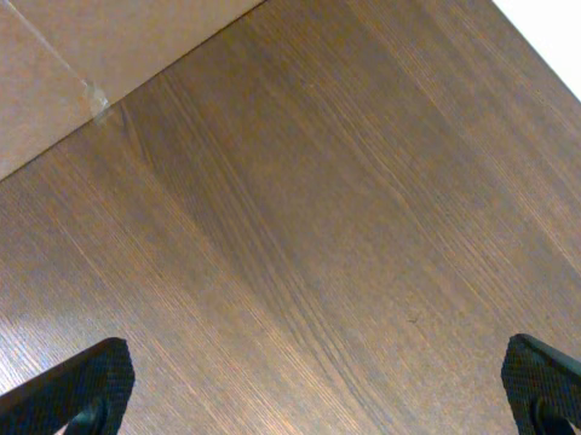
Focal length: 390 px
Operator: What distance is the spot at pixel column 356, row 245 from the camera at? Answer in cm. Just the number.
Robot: 39.3
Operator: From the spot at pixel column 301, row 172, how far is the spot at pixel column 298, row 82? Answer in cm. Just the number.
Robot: 9.7
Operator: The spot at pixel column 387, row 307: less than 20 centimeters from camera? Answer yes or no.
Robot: No.
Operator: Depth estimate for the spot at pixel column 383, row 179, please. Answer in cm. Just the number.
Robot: 40.5
